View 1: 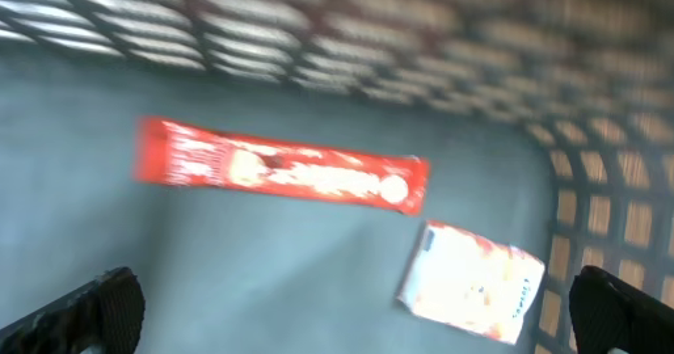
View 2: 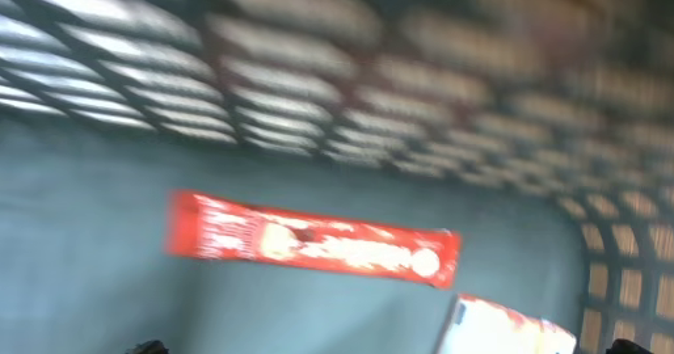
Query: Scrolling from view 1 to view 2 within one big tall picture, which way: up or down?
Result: Up.
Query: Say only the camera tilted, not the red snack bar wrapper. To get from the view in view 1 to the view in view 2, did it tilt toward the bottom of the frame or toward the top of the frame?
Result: Toward the top of the frame.
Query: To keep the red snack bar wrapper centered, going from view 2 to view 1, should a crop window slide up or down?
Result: Up.
